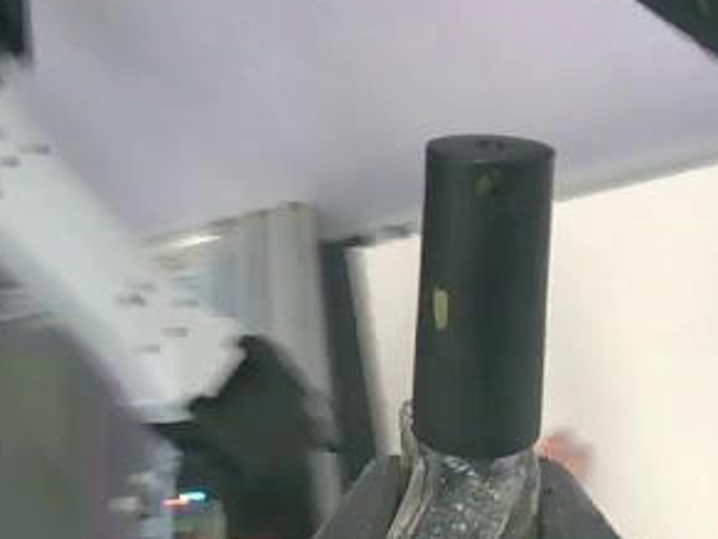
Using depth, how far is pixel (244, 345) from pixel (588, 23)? 16.6 inches
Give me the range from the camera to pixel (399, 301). 30.7 inches
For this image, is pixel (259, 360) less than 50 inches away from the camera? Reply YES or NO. YES
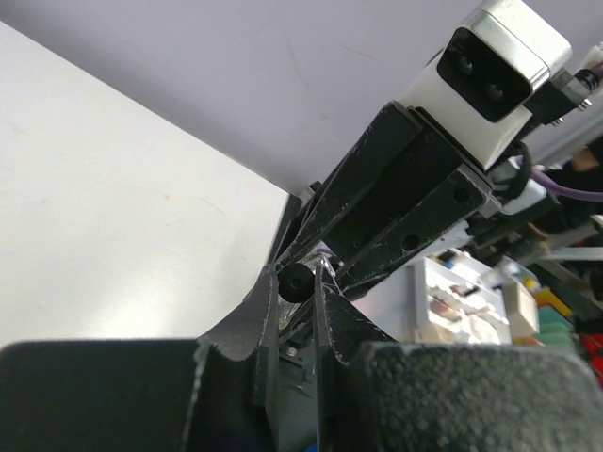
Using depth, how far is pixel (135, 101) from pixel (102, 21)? 6.1 inches
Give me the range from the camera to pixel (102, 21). 26.7 inches
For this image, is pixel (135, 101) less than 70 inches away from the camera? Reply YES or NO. YES
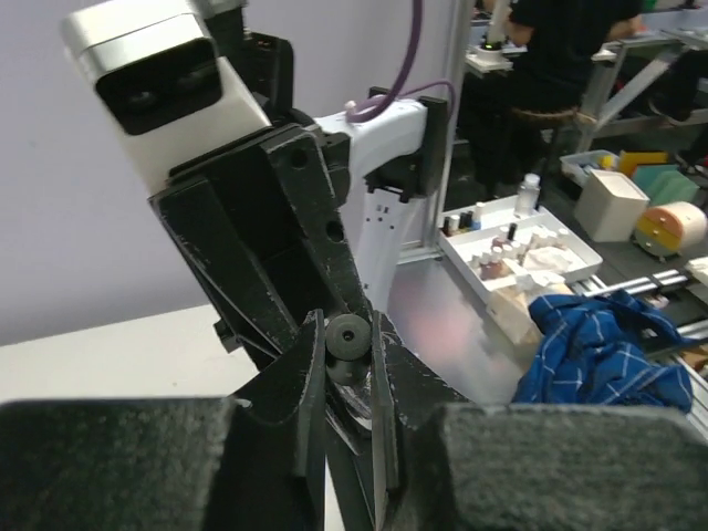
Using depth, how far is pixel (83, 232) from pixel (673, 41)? 117.2 inches
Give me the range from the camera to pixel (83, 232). 29.0 inches
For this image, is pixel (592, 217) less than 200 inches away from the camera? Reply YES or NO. YES
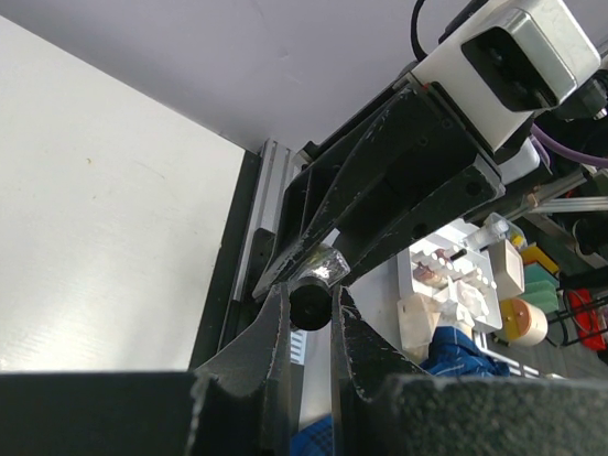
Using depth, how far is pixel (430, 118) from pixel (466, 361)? 23.1 inches
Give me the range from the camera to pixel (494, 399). 1.3 inches
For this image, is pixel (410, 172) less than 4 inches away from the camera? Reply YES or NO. NO
